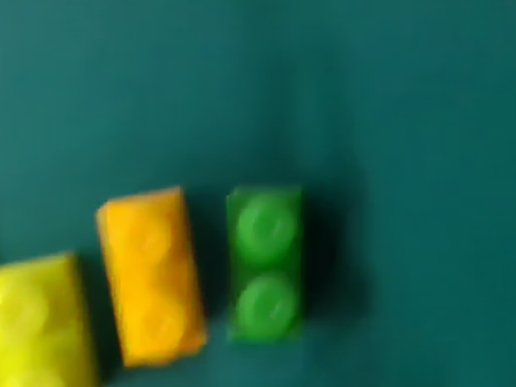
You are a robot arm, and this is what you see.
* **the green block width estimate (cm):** 2.8
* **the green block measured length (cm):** 6.0
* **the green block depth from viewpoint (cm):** 29.3
